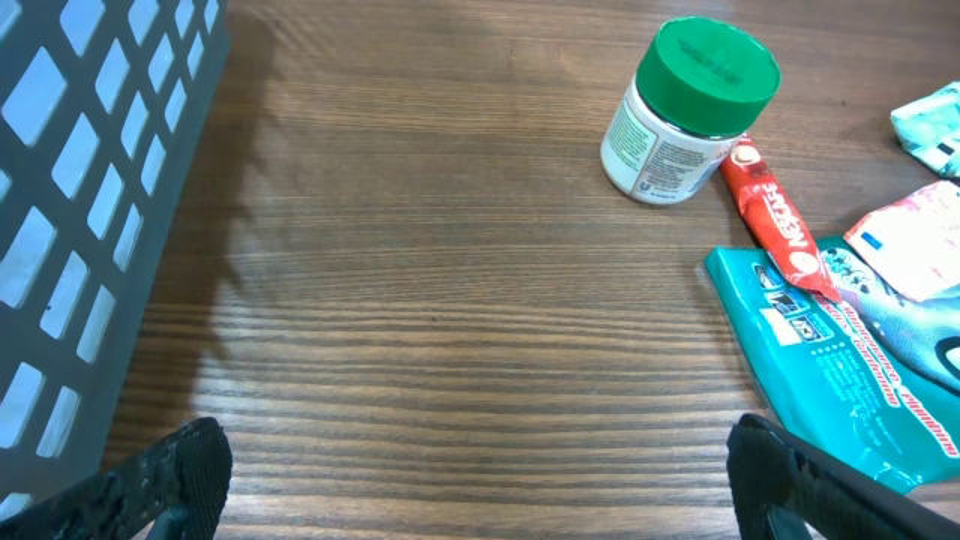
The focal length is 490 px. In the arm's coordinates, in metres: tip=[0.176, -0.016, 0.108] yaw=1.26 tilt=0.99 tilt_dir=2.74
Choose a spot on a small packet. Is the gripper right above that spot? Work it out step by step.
Small packet: pixel (765, 204)
Where the gripper would land: (441, 499)
Gap right in the image ≈ 0.186 m
Gap up in the image ≈ 0.161 m
Image right, in the arm's axes = (cos(yaw), sin(yaw)) = (cos(1.26), sin(1.26)) = (0.306, 0.952)
Image up, in the arm's axes = (-sin(yaw), cos(yaw)) = (-0.952, 0.306)
Move = gap right × image right + gap up × image up = 0.186 × (0.306, 0.952) + 0.161 × (-0.952, 0.306) = (-0.096, 0.226) m
Goal = tip + move = (0.176, -0.016) + (-0.096, 0.226) = (0.080, 0.210) m
Distance to move = √((-0.096)² + 0.226²) = 0.246 m
Lined up (within 0.02 m)? 0.246 ≥ 0.02, so no
